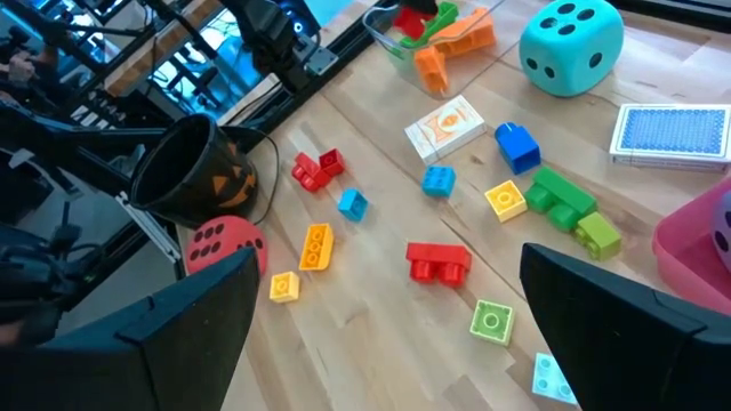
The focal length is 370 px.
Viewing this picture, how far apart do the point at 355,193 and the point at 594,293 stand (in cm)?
41.8

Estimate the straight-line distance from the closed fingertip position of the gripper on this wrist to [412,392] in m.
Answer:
0.30

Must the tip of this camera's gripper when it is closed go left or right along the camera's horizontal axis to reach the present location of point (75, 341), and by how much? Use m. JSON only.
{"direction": "left", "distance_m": 0.056}

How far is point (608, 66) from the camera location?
1.393ft

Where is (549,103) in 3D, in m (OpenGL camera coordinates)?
(0.231, 0.123, -0.458)

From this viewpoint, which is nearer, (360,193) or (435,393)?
(435,393)

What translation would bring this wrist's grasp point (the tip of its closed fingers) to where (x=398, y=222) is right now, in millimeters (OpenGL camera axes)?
(33, -6, -365)

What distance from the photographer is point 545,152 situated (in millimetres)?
428

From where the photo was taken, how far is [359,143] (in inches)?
23.00

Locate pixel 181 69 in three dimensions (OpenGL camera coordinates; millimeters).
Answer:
(-1278, 937, -2594)

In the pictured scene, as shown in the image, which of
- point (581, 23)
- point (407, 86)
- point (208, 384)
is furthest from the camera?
point (407, 86)

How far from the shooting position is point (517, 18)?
0.56 meters

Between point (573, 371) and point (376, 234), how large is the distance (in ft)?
1.30

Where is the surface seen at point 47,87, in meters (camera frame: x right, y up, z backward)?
(-1.305, 0.476, -1.523)

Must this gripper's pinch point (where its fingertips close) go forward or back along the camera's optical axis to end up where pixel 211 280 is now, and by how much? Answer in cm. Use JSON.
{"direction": "back", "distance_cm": 2.8}

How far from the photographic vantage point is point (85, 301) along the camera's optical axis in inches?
28.67

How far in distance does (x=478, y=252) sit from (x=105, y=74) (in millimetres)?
1729

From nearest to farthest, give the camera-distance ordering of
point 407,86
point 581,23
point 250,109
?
point 581,23 → point 407,86 → point 250,109

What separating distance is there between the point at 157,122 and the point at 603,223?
1.79 metres

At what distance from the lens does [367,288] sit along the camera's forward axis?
1.462 ft

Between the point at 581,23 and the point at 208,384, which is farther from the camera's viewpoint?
the point at 581,23

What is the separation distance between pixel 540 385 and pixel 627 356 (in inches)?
10.88

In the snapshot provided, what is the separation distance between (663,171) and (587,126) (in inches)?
3.60

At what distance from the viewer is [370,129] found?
58.9 centimetres

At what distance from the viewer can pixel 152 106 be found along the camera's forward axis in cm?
160.7

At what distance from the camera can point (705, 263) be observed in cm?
30.5

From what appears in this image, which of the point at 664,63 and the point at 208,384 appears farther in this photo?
the point at 664,63
